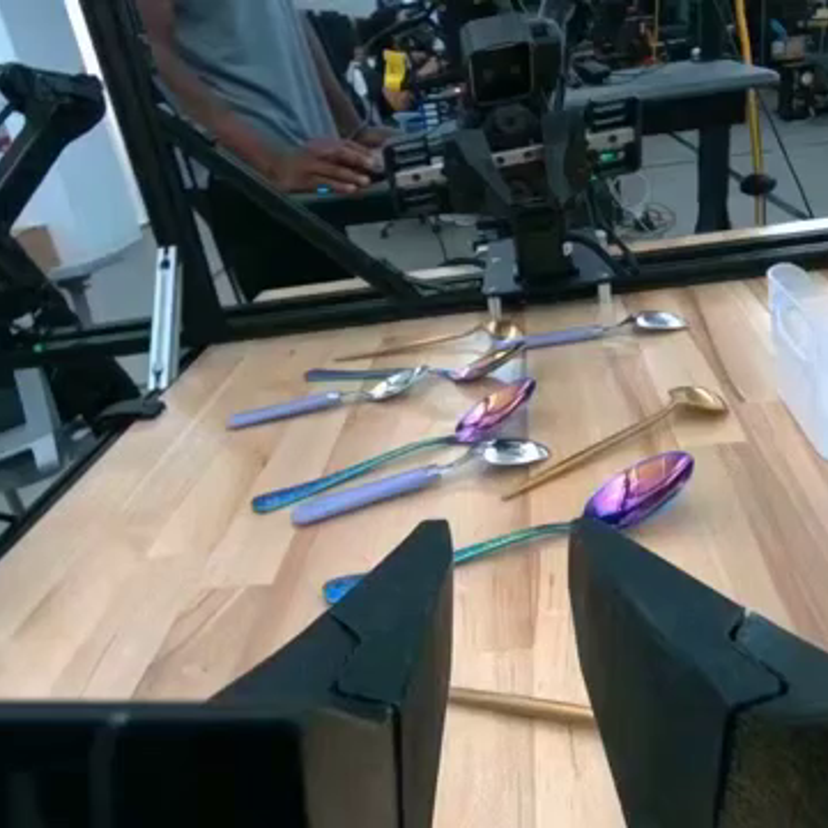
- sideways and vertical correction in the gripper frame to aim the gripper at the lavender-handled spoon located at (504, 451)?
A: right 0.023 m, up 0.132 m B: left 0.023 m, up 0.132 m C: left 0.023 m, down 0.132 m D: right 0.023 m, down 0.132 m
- D
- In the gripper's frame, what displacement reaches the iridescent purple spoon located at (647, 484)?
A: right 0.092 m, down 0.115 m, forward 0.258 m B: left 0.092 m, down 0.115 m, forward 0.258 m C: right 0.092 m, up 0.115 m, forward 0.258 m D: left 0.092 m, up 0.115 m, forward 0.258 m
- A
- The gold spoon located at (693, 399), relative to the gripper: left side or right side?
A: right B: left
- A
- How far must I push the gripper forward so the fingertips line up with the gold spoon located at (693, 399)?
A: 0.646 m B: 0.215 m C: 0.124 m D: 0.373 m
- D
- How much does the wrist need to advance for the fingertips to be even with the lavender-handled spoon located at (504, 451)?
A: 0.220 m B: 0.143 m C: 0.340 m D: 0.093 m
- C
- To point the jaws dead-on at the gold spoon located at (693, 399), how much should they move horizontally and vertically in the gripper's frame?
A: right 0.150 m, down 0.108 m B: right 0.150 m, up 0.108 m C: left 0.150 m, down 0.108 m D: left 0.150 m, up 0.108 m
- A
